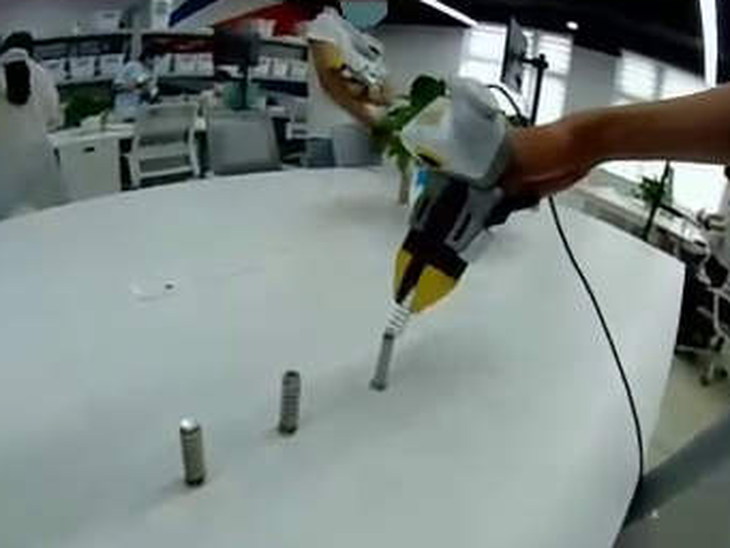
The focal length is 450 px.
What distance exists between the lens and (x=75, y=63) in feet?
14.103

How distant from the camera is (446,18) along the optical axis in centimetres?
574.5

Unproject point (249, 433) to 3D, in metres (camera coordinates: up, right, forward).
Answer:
(-0.129, -0.094, 0.345)

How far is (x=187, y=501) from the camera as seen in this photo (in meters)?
0.268

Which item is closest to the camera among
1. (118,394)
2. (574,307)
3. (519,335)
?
(118,394)

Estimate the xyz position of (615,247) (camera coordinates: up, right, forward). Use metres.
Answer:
(0.136, 0.849, 1.382)

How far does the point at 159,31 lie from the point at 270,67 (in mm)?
1536

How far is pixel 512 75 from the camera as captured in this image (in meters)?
2.113

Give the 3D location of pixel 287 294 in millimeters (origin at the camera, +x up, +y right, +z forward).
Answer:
(-26, -101, 594)

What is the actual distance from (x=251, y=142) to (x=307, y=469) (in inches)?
100.25

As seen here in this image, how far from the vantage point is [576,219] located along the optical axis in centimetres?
164.8

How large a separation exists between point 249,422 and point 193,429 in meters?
0.096

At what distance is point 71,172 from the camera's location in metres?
2.422

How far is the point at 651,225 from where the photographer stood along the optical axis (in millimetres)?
2731

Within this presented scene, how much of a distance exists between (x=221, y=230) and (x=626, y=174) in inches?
207.94

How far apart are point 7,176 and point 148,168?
6.340 feet

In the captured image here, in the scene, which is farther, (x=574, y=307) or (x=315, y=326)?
(x=574, y=307)

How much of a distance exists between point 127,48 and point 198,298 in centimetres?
573.9

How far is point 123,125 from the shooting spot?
3.002m

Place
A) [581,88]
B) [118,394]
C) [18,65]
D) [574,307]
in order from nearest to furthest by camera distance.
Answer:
[118,394], [574,307], [18,65], [581,88]

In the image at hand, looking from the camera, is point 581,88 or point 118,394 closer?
point 118,394

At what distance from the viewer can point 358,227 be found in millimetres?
923

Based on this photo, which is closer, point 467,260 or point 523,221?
point 467,260
